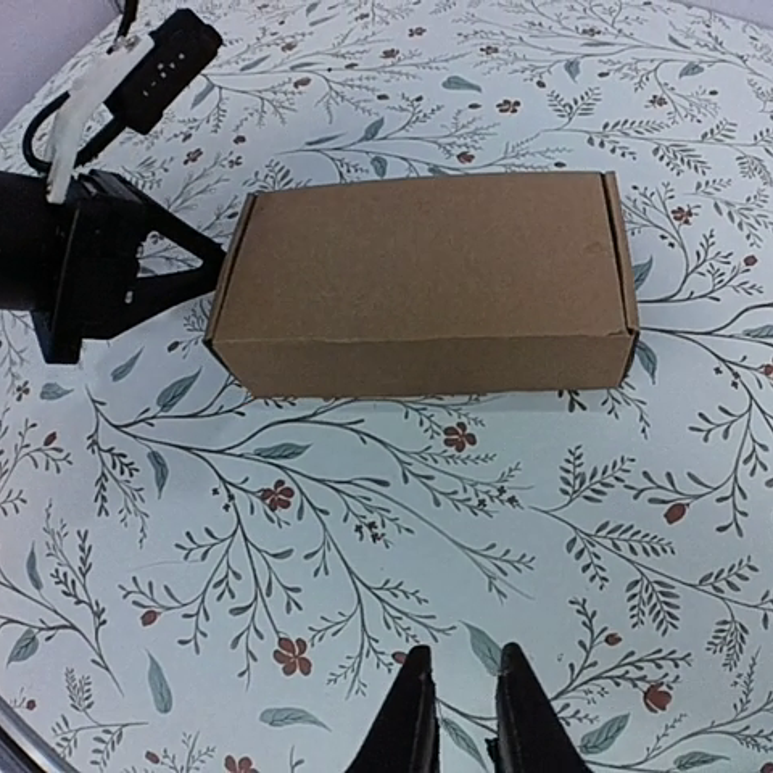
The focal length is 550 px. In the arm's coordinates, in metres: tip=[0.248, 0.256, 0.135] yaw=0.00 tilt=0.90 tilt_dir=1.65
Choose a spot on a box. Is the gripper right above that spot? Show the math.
Box: at (474, 282)
Spot straight below the gripper: (492, 649)
Offset right in the picture ≈ 0.000 m
Offset up in the picture ≈ 0.139 m
Picture right, in the arm's axes = (cos(yaw), sin(yaw)) = (cos(0.00), sin(0.00)) = (1.000, 0.000)
Picture up, in the arm's axes = (-sin(yaw), cos(yaw)) = (0.000, 1.000)
Move = offset right · picture right + offset up · picture up = 0.000 · (1.000, 0.000) + 0.139 · (0.000, 1.000) = (0.000, 0.139) m
Target = tip + move = (0.248, 0.256) + (0.000, 0.139) = (0.248, 0.395) m
Length of the move = √(0.000² + 0.139²) = 0.139 m
Lined up (within 0.02 m)? 0.139 ≥ 0.02, so no
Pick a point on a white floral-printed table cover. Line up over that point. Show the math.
White floral-printed table cover: at (194, 572)
Spot straight below the gripper: (492, 649)
Offset right in the picture ≈ -0.138 m
Offset up in the picture ≈ 0.029 m
Picture right, in the arm's axes = (cos(yaw), sin(yaw)) = (cos(0.00), sin(0.00)) = (1.000, 0.000)
Picture up, in the arm's axes = (-sin(yaw), cos(yaw)) = (0.000, 1.000)
Move = offset right · picture right + offset up · picture up = -0.138 · (1.000, 0.000) + 0.029 · (0.000, 1.000) = (-0.138, 0.029) m
Target = tip + move = (0.248, 0.256) + (-0.138, 0.029) = (0.110, 0.285) m
Length of the move = √((-0.138)² + 0.029²) = 0.141 m
Already lined up (within 0.02 m)? 0.141 ≥ 0.02, so no
